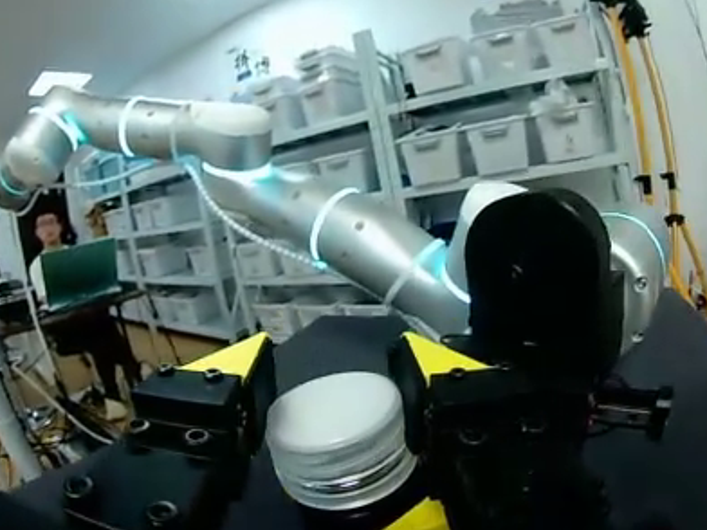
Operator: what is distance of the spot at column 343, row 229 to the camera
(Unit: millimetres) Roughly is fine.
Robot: 399
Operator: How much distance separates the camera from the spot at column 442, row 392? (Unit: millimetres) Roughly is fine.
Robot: 86
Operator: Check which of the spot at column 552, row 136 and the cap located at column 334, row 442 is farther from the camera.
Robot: spot at column 552, row 136
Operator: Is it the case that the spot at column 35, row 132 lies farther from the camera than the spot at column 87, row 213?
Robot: no
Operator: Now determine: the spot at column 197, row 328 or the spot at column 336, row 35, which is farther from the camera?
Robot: spot at column 197, row 328
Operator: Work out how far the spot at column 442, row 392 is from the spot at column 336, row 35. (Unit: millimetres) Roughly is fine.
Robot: 2659
